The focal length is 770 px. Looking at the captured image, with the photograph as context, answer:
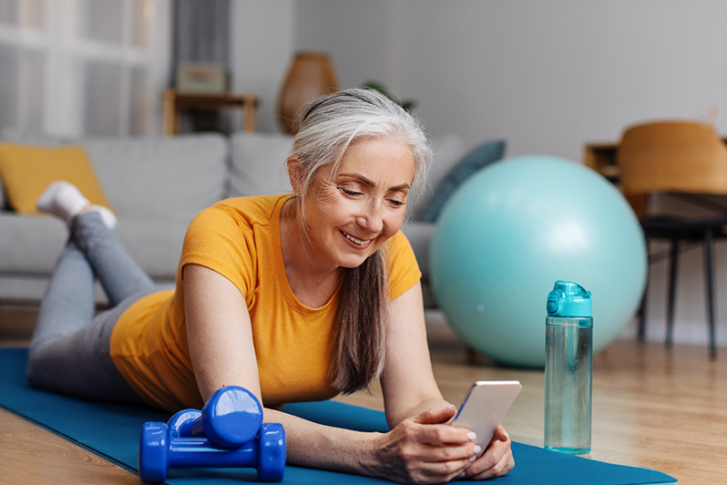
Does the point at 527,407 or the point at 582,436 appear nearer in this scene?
the point at 582,436

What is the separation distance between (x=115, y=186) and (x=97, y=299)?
0.93 m

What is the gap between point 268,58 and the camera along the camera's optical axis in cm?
592

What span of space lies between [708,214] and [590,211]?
5.23 ft

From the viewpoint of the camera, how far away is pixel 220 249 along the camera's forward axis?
3.90ft

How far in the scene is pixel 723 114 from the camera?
364cm

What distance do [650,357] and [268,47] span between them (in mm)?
3956

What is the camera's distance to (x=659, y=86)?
387 centimetres

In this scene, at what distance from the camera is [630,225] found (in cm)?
251

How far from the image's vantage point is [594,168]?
372cm

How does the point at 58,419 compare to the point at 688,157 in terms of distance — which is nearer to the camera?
the point at 58,419

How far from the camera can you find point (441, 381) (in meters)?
2.24

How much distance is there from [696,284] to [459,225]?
5.84 feet

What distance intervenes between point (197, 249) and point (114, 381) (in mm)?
610

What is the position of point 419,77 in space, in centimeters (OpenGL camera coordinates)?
(37, 109, -505)

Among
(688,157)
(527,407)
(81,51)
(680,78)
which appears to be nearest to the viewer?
(527,407)

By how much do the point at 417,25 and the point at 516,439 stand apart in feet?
13.1

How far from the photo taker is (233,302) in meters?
1.15

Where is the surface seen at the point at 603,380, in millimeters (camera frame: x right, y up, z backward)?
(750, -431, -2401)

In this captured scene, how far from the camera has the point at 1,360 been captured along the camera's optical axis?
2348 mm

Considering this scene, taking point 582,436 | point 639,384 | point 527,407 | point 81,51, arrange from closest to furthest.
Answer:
point 582,436
point 527,407
point 639,384
point 81,51

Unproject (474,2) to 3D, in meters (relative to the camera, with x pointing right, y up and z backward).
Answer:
(0.68, 1.48, -4.73)
